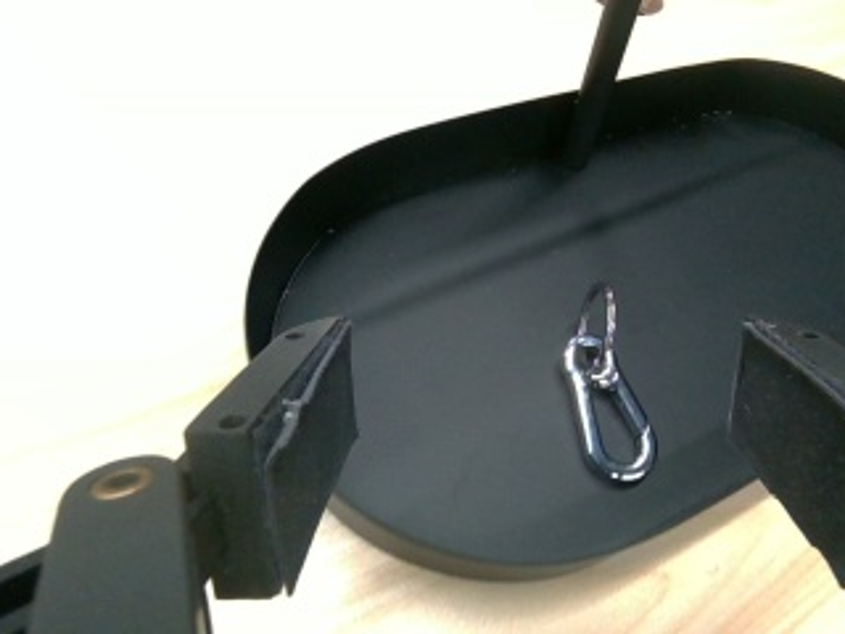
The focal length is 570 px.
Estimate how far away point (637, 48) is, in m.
0.309
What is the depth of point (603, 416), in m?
0.185
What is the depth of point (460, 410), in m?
0.179
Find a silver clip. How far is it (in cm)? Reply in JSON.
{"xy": [587, 357], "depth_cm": 19.5}
